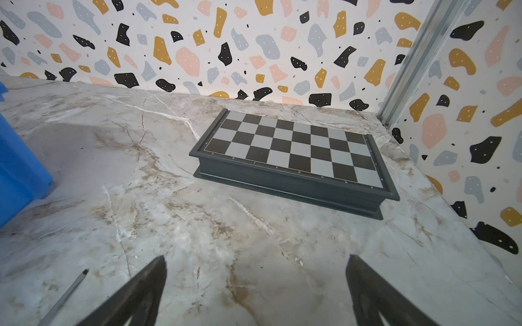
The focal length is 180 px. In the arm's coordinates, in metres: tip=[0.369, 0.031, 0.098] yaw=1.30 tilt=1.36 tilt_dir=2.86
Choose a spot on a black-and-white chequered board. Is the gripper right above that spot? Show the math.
Black-and-white chequered board: at (319, 151)
Where the gripper would land: (247, 315)
Offset right in the image ≈ 0.092 m
Offset up in the image ≈ 0.162 m
Image right, in the arm's axes = (cos(yaw), sin(yaw)) = (cos(1.30), sin(1.30)) = (0.267, 0.964)
Image up, in the arm's axes = (-sin(yaw), cos(yaw)) = (-0.964, 0.267)
Move = offset right × image right + offset up × image up = 0.092 × (0.267, 0.964) + 0.162 × (-0.964, 0.267) = (-0.132, 0.132) m
Goal = tip + move = (0.369, 0.031) + (-0.132, 0.132) = (0.237, 0.163) m
Distance to move = √((-0.132)² + 0.132²) = 0.187 m
Lined up (within 0.02 m)? 0.187 ≥ 0.02, so no
